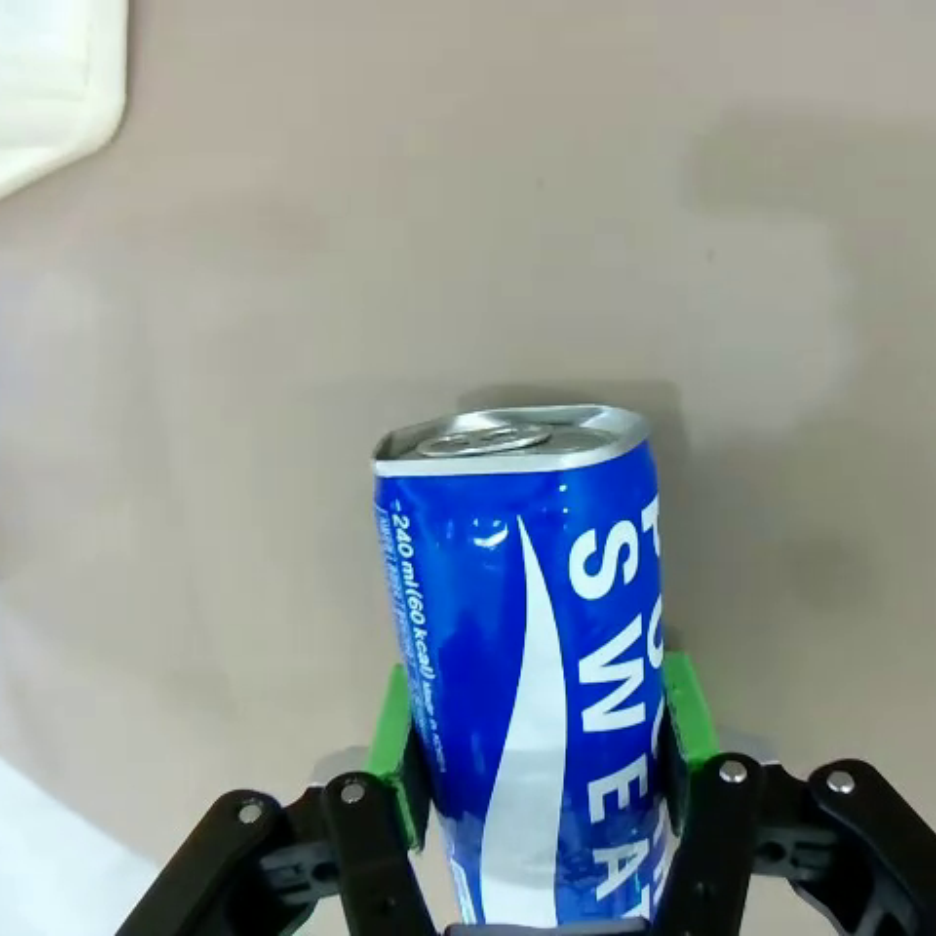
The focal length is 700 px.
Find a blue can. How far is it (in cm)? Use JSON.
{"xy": [517, 515], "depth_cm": 10.6}
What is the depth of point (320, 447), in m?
0.173
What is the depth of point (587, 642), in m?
0.113
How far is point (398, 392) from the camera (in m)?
0.161
